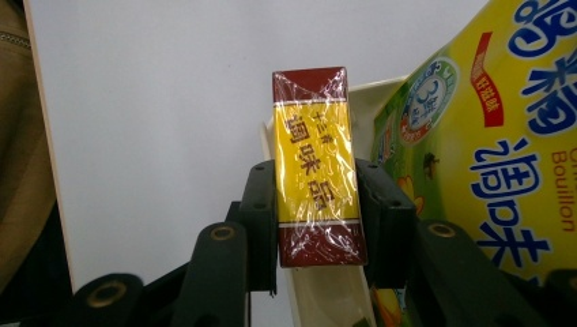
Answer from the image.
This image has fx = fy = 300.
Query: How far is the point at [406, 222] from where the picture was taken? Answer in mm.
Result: 72
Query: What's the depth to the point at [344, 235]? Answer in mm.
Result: 85
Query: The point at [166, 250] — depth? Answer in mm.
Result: 212
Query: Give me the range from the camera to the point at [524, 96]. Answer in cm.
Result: 9.2
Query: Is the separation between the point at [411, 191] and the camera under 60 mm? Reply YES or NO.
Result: NO
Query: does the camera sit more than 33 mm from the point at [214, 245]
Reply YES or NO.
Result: YES
